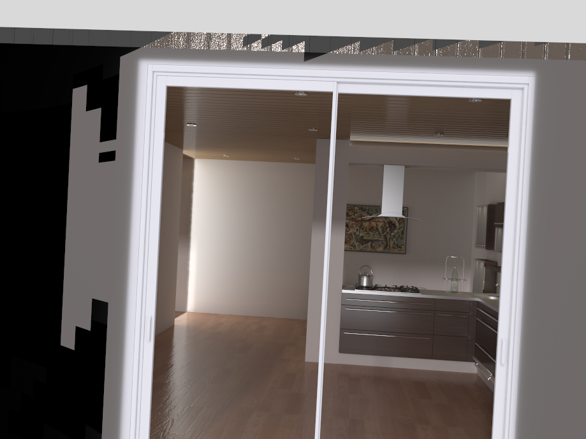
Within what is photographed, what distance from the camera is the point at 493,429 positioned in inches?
131

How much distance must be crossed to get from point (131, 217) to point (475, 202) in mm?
7205

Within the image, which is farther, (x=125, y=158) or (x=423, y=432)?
(x=423, y=432)

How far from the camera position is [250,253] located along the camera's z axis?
9.87m

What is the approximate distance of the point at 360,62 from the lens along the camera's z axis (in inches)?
132

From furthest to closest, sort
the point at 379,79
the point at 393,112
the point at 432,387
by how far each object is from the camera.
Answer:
1. the point at 432,387
2. the point at 393,112
3. the point at 379,79

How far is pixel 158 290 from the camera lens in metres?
7.91

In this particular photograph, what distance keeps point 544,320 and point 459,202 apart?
21.3 ft

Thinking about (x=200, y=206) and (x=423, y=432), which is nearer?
(x=423, y=432)

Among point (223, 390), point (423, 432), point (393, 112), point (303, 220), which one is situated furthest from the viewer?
point (303, 220)

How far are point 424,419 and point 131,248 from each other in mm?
3050

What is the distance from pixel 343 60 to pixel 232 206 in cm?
671

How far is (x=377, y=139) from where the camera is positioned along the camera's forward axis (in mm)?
6662

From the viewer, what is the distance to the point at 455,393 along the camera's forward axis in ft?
19.0

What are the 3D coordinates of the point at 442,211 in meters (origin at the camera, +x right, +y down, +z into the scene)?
(2.55, -0.14, 9.56)

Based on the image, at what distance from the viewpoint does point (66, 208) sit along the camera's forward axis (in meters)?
3.52

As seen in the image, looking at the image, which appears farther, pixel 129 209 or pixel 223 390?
pixel 223 390

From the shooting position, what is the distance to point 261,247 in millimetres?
9855

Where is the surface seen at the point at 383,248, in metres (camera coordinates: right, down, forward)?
(1.55, 0.50, 9.64)

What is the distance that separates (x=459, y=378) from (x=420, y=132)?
9.23ft

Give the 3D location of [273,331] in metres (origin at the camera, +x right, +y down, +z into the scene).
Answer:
(-0.29, 1.70, 8.57)

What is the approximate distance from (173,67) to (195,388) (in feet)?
10.9

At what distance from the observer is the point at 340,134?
6385mm
